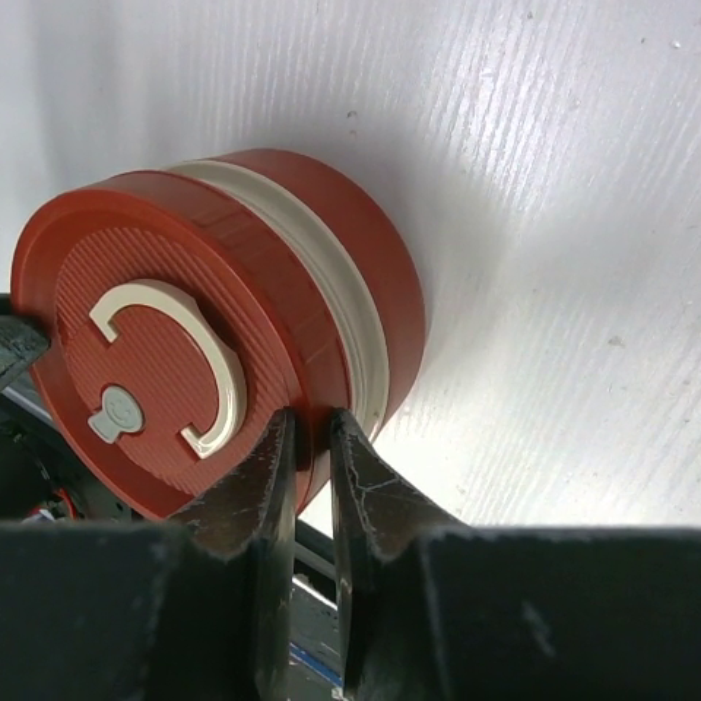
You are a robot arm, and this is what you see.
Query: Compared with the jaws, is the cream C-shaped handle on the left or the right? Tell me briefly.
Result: Going by the photo, left.
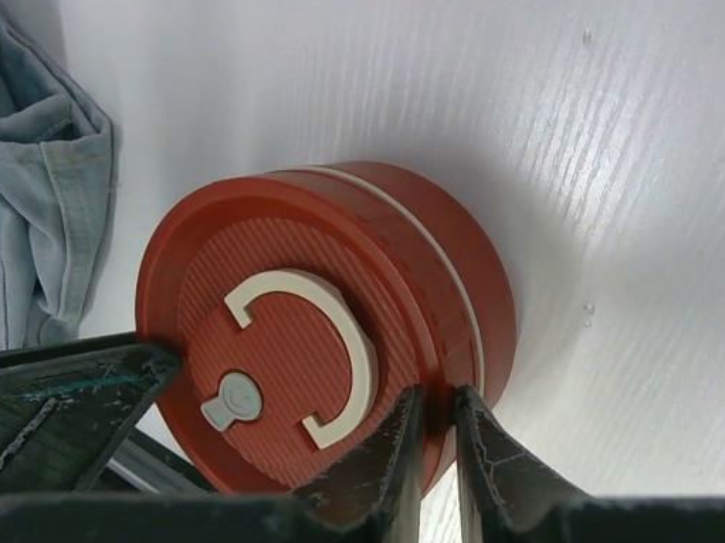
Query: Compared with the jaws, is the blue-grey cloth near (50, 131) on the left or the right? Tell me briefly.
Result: Going by the photo, left.
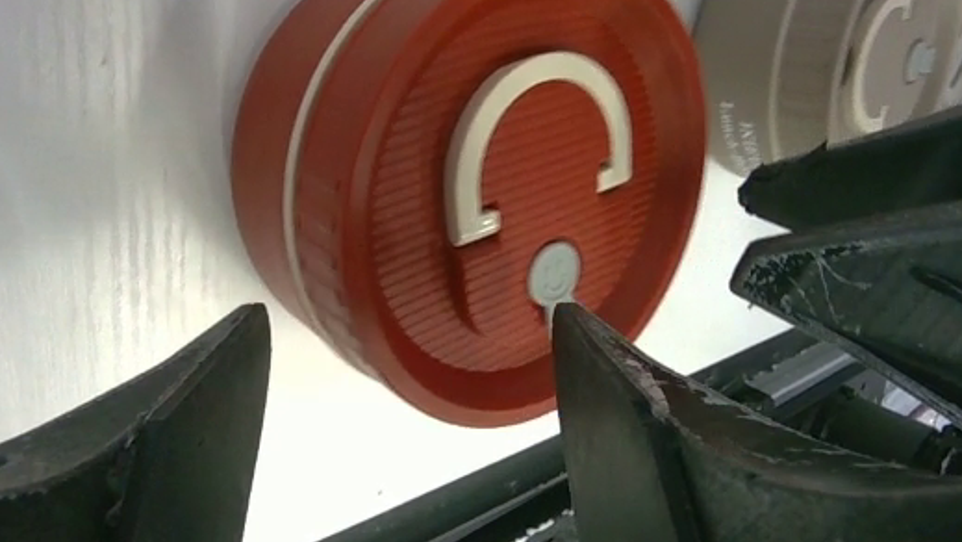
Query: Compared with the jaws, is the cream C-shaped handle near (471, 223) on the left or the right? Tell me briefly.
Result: Going by the photo, right.
